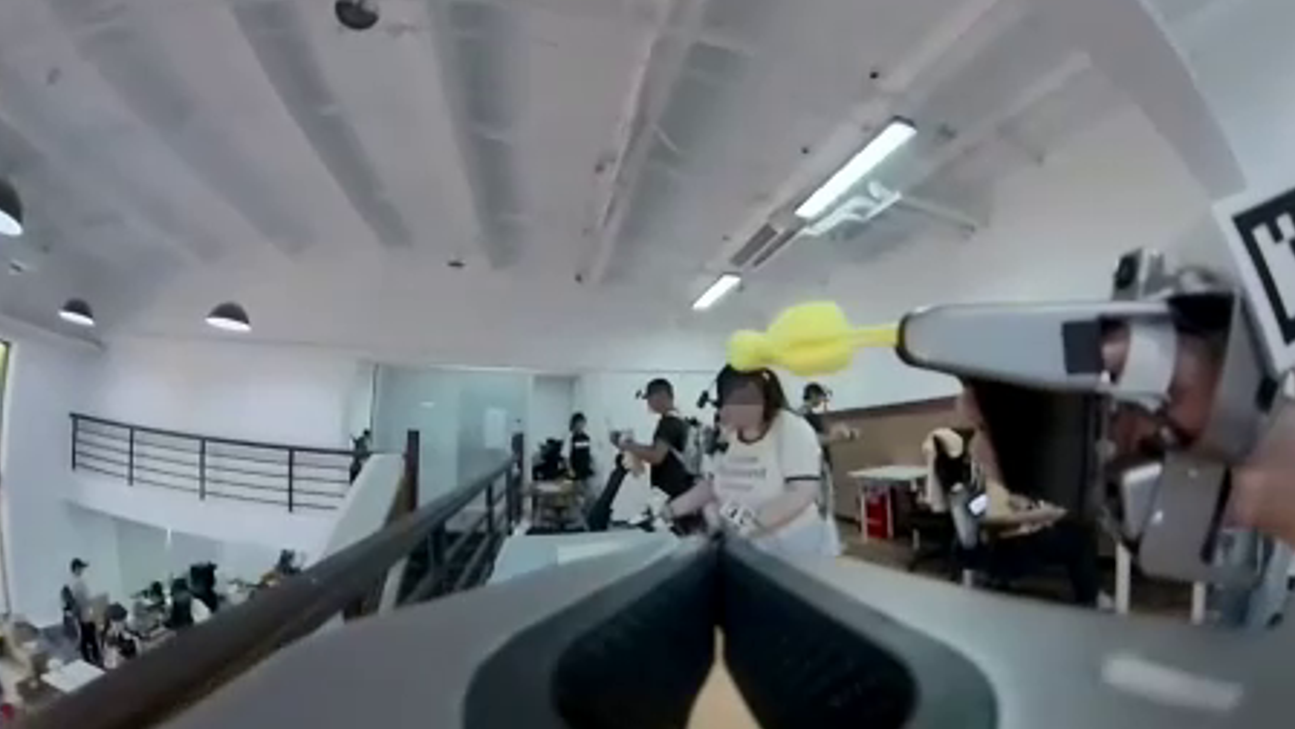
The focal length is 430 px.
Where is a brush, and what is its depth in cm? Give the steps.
Location: (787, 342)
Edge pixels: (812, 302), (812, 377)
Size in pixels = 377 - 302 = 75 px
Physical size ≈ 3.4 cm
Distance = focal length * physical size / size in pixels = 430 * 3.4 / 75 = 19.5 cm
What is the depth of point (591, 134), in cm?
343.0
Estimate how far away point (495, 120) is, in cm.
317.4
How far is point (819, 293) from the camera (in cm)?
577.3
